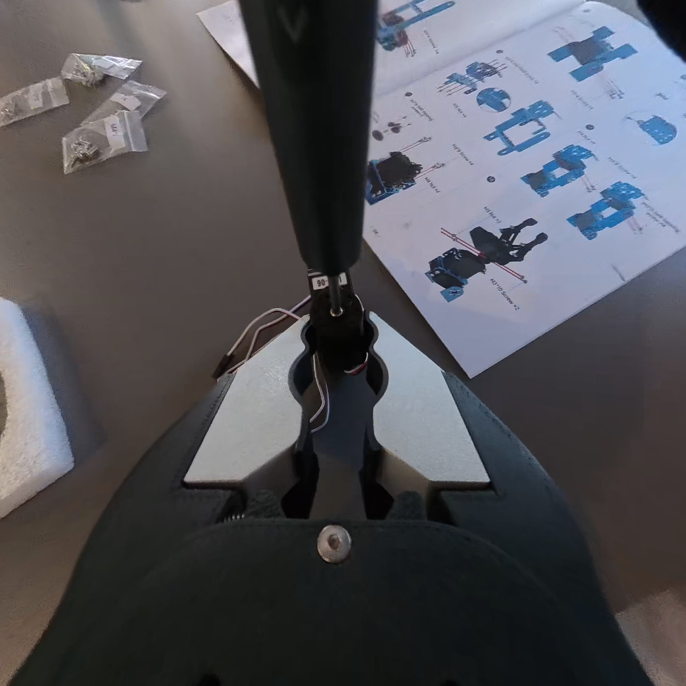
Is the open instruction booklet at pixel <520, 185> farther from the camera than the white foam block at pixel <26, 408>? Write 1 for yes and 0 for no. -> 1
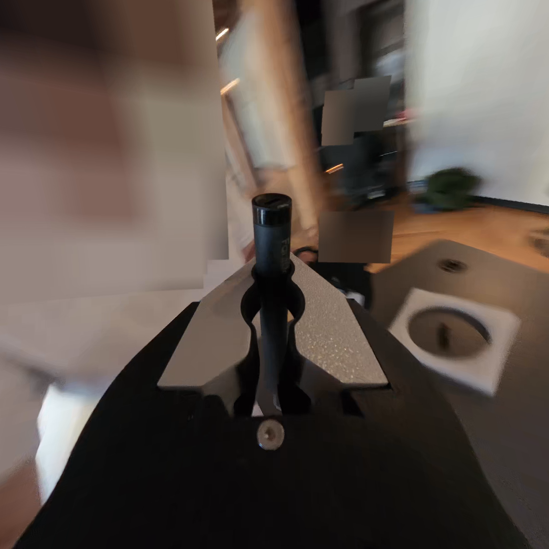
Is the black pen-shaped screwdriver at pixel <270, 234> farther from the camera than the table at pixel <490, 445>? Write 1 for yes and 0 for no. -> 0
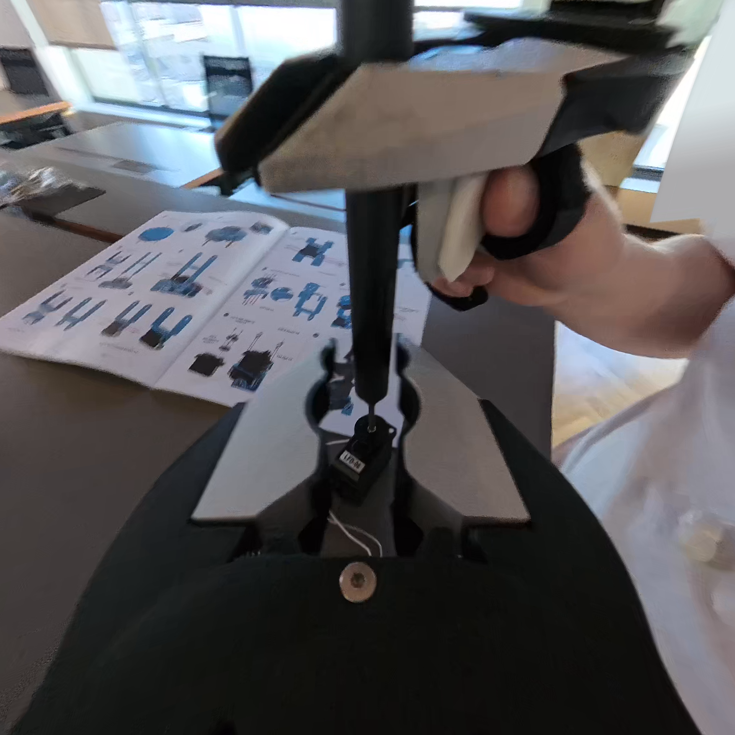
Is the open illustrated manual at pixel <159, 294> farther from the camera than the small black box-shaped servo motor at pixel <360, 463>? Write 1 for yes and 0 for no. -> 1
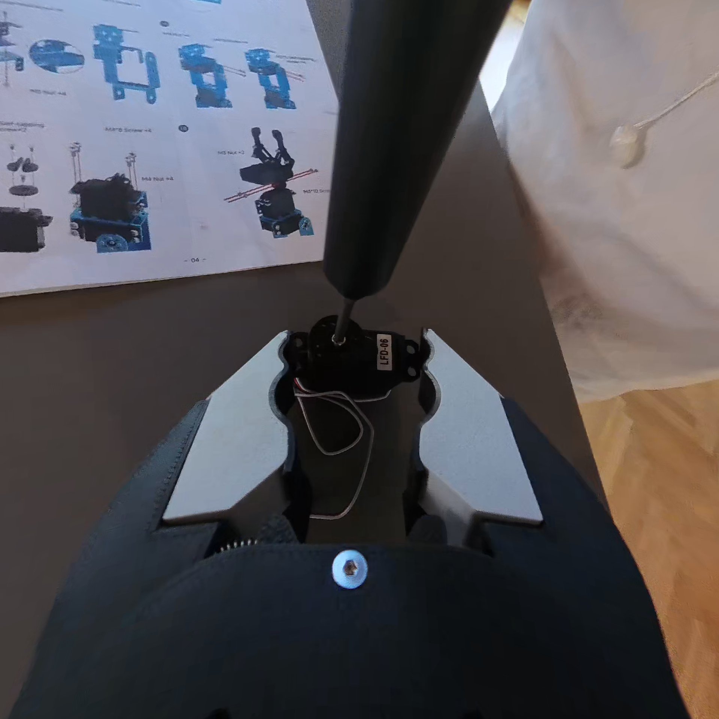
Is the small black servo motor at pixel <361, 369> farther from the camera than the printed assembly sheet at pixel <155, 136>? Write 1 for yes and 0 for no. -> 0
